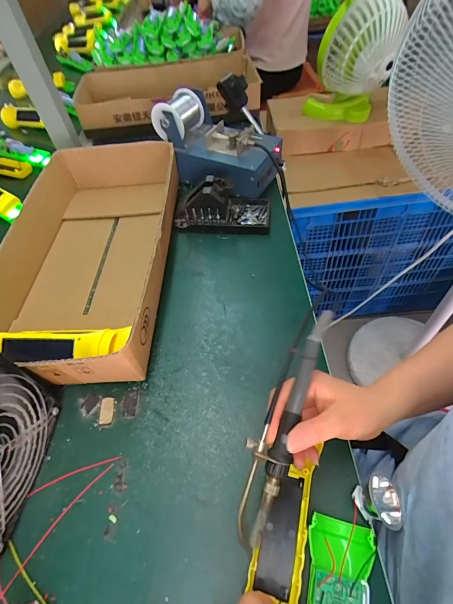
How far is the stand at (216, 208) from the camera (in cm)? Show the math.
Opposite edges: (177, 208), (270, 212)
Actual size parallel to the image plane: about 15.5 cm
Apparent size = sqrt((270 - 177)^2 + (212 - 208)^2) = 93 px
Focal length: about 330 px
Depth = focal length * actual size / apparent size = 330 * 15.5 / 93 = 55.0 cm
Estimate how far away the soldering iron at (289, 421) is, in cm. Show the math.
Opposite edges: (321, 313), (255, 549)
Actual size parallel to the image plane: about 21.3 cm
Apparent size = sqrt((321 - 255)^2 + (549 - 313)^2) = 245 px
Depth = focal length * actual size / apparent size = 330 * 21.3 / 245 = 28.7 cm
